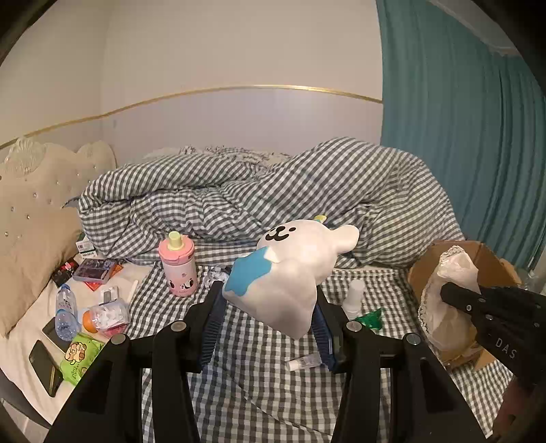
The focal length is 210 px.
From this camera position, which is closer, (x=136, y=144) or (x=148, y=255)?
(x=148, y=255)

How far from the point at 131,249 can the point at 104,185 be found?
205 mm

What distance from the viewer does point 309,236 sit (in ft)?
0.305

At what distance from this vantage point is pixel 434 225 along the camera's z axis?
0.499m

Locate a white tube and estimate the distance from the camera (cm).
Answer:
(353, 294), 38.1 cm

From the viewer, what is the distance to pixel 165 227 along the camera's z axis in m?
0.545

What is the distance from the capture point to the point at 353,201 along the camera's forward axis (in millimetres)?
486

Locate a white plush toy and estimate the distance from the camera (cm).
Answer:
[290, 272], 8.1 cm

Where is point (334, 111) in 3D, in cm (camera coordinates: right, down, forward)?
(43.4, -75.7, 110.0)

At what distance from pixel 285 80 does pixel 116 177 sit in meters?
1.096

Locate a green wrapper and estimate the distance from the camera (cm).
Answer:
(370, 317), 38.3 cm

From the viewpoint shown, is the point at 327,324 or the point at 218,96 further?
the point at 218,96

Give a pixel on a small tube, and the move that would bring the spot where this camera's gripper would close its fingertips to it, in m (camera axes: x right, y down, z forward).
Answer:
[303,362], offset (0.069, 0.195, 0.191)

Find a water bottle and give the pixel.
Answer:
[64, 311]

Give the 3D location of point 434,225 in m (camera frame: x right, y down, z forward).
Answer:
(0.526, -0.024, 0.499)

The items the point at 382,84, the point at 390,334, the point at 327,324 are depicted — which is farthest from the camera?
the point at 382,84

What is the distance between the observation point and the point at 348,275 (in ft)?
1.743

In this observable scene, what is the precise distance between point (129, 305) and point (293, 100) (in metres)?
1.296

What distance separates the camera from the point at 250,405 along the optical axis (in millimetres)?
259

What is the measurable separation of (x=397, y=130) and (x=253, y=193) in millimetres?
1327

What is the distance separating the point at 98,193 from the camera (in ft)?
1.458

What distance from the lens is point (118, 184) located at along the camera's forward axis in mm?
462

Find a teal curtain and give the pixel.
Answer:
(471, 119)
